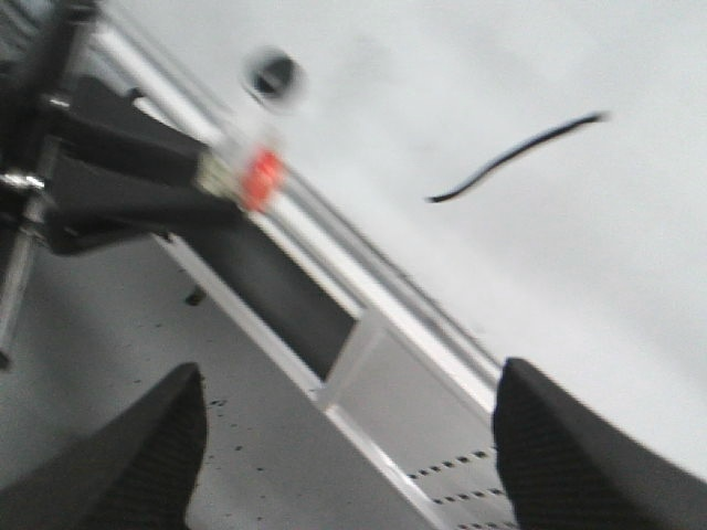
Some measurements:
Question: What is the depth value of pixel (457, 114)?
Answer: ~227 millimetres

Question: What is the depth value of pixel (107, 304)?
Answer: ~1185 millimetres

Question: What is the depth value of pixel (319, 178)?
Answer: ~340 millimetres

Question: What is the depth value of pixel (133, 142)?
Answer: ~208 millimetres

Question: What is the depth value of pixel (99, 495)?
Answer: ~67 millimetres

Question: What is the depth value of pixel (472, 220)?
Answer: ~262 millimetres

